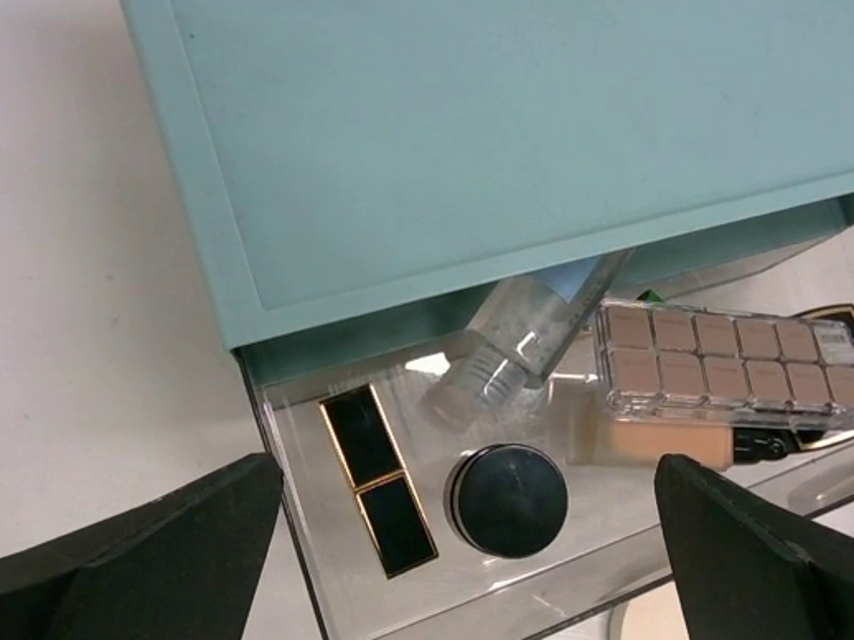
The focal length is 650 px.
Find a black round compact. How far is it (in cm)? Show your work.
Position in the image: (506, 497)
Edge pixels: (450, 501), (567, 501)
Apparent size = 567 − 450 = 117 px
Actual size ≈ 4.7 cm
Depth = focal length × actual size ÷ apparent size = 650 × 4.7 ÷ 117 = 26.1 cm
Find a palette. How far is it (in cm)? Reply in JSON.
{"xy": [729, 357], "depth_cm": 28.2}
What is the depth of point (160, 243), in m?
0.347
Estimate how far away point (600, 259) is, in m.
0.272
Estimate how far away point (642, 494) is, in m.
0.397
